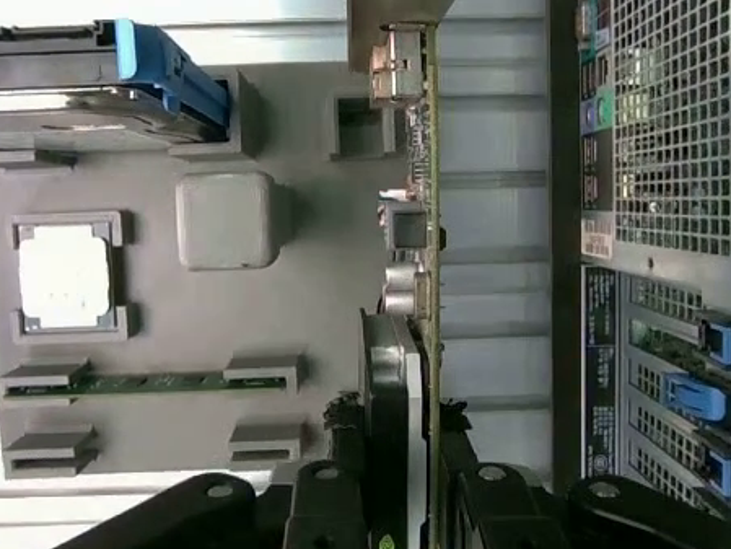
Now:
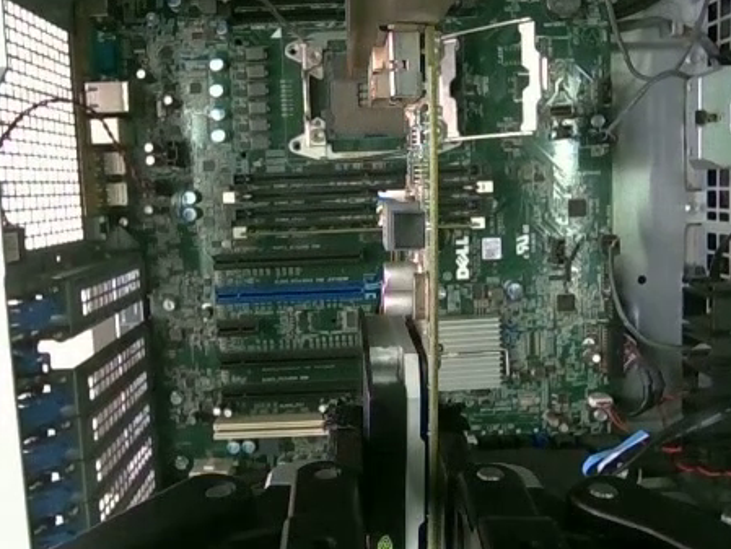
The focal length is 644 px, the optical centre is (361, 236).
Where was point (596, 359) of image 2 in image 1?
out of view
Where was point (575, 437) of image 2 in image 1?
out of view
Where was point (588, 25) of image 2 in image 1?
out of view
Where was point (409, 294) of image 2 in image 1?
moved
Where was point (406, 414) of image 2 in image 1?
moved
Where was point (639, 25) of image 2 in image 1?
out of view
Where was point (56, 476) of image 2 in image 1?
out of view
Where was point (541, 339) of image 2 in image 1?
out of view
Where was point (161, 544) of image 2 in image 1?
on the gripper
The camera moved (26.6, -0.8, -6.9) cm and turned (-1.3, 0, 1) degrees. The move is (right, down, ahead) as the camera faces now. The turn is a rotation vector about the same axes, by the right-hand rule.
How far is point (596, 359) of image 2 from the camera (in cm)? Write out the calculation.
Match in image 1: out of view, so can't triangulate
Estimated depth ≈ 39.2 cm
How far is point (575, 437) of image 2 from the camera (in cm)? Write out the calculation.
Match in image 1: out of view, so can't triangulate
Estimated depth ≈ 40.5 cm
